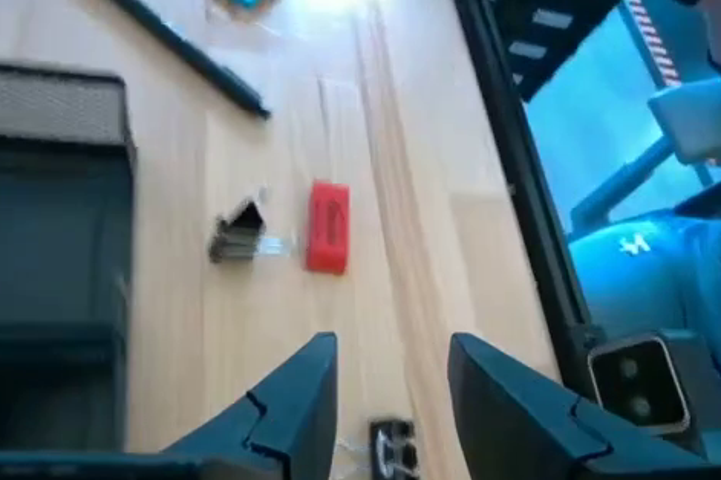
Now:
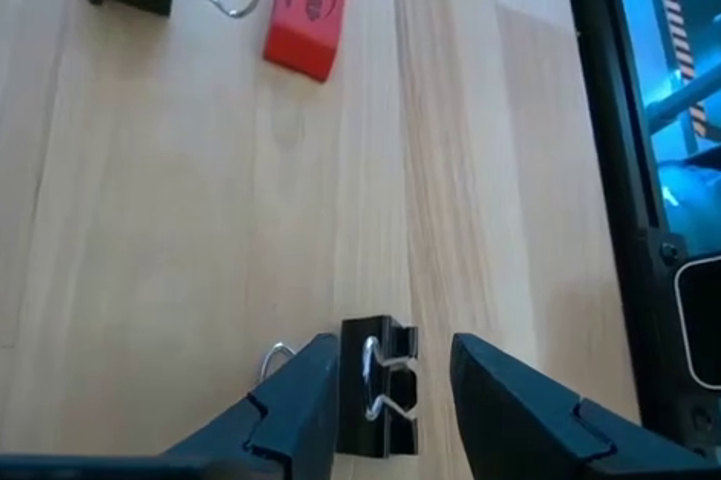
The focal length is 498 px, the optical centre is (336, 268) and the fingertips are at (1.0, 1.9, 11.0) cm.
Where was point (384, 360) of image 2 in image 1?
[394, 443]
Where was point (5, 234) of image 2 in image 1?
[191, 403]
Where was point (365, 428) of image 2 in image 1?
out of view
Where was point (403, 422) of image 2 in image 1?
[410, 478]
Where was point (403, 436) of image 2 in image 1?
out of view
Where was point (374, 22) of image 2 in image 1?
[368, 227]
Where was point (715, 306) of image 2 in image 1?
[611, 379]
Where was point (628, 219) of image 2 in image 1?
[559, 321]
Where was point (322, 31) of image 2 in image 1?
[337, 247]
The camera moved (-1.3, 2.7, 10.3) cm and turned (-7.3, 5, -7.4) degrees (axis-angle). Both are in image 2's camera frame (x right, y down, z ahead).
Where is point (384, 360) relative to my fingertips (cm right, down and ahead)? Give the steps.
In image 1: (394, 443)
Lens distortion: small
Without the rotation = (394, 443) rotated by (7.3, -5, 7.4) degrees = (331, 377)
Disparity in x = 331 - 384 = -53 px
Pixels from centre = 331 - 336 = -5 px
Depth = (focal length * move right - pixels from centre * move ahead) / disparity = (498 * (-1.3) - (-5) * 10.3) / (-53) = (-647.4 - (-51.5)) / (-53) = -595.9 / (-53) = 11.2 cm
Right of the camera = (x - centre x) * depth / focal length = (384 - 336) * 11.2 / 498 = 1.1 cm
Down from the camera = (y - centre y) * depth / focal length = (360 - 268) * 11.2 / 498 = 2.1 cm
Offset = (right, down, depth) - fingertips = (1.1, 2.1, 11.2) - (1.0, 1.9, 11.0) = (0.1, 0.2, 0.2) cm
If I closed now, would that point be between the fingertips? yes
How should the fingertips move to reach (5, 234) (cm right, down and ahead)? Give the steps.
In image 1: (191, 403)
Lens distortion: small
Without the rotation = (191, 403) rotated by (7.3, -5, 7.4) degrees = (134, 318)
Disparity in x = 134 - 5 = 129 px
Pixels from centre = 134 - 336 = -202 px
Depth = (focal length * move right - pixels from centre * move ahead) / disparity = (498 * (-1.3) - (-202) * 10.3) / 129 = (-647.4 - (-2080.6)) / 129 = 1433.2 / 129 = 11.1 cm
Right of the camera = (x - centre x) * depth / focal length = (5 - 336) * 11.1 / 498 = -7.4 cm
Down from the camera = (y - centre y) * depth / focal length = (234 - 268) * 11.1 / 498 = -0.8 cm
Offset = (right, down, depth) - fingertips = (-7.4, -0.8, 11.1) - (1.0, 1.9, 11.0) = (-8.4, -2.7, 0.1) cm
If I closed now, would that point be between the fingertips? no
